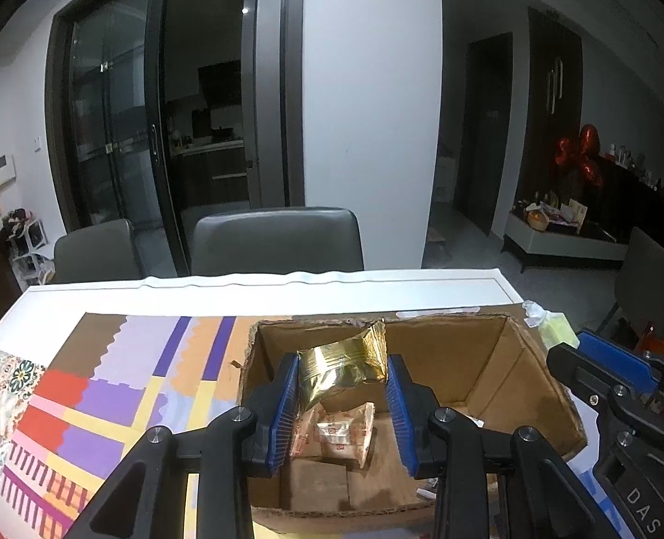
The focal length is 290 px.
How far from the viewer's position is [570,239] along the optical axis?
172.4 centimetres

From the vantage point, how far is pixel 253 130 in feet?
4.24

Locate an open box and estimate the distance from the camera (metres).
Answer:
(522, 373), 0.196 metres

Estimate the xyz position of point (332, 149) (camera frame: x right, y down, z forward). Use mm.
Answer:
(-1, -508, 1134)

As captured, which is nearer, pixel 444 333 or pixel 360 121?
pixel 444 333

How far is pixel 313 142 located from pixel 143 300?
911mm

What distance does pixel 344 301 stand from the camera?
49.3 cm

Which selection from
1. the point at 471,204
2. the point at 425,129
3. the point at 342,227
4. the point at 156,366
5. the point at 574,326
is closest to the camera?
the point at 156,366

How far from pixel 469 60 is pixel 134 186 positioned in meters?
3.35

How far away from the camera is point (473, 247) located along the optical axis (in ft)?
7.44

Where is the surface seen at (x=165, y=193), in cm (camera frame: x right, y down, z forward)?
(-86.1, -40.8, 126.4)

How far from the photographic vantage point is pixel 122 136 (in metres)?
1.09

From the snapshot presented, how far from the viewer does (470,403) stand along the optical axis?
0.28m

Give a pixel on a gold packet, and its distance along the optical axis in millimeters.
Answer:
(341,368), 114 millimeters

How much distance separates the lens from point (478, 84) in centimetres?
230.2

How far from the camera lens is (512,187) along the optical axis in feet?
6.62

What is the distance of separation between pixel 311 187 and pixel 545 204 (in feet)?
6.19

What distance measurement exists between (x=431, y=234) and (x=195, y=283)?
1.68m

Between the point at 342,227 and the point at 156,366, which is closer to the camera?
the point at 156,366
